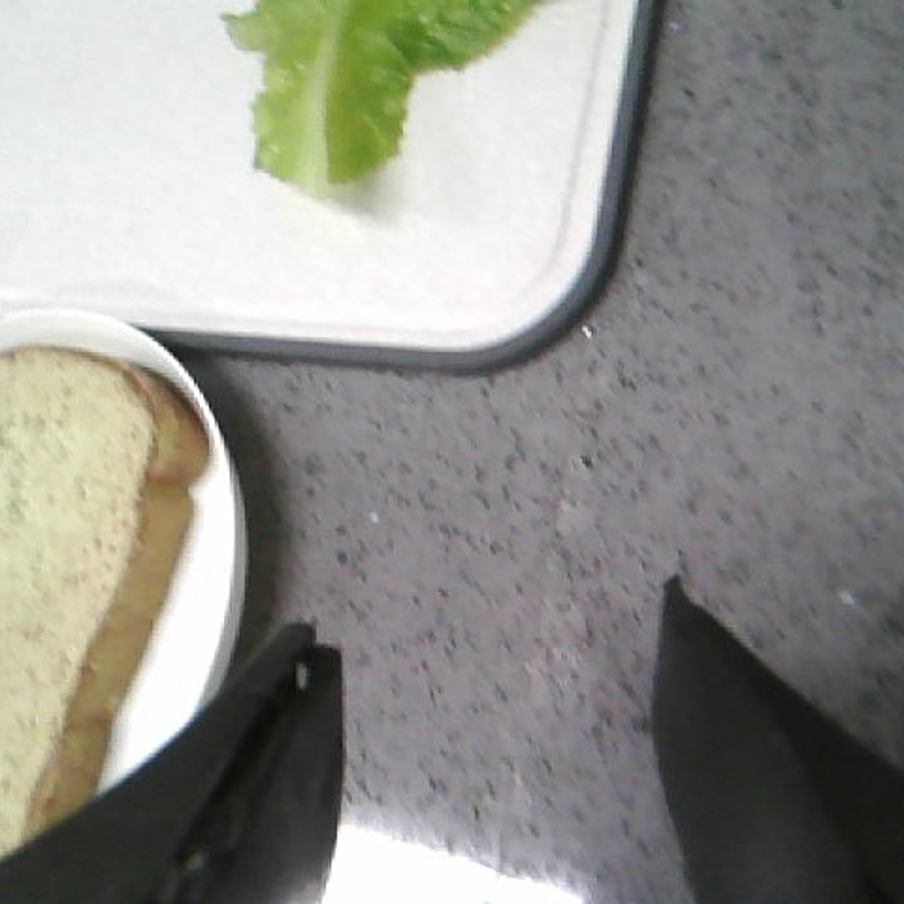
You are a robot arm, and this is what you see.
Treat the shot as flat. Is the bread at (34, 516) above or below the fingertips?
Above.

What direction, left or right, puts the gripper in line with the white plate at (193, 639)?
Left.

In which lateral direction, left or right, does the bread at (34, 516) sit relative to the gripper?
Left.

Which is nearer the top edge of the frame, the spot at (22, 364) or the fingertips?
The spot at (22, 364).

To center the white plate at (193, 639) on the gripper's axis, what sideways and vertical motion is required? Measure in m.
Left 0.084 meters and down 0.077 meters.

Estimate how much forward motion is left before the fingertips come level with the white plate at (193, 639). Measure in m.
0.128 meters.

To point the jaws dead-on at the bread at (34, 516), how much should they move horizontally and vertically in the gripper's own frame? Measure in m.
Left 0.134 meters and down 0.050 meters.

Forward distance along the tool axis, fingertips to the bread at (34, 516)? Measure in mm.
151 millimeters.

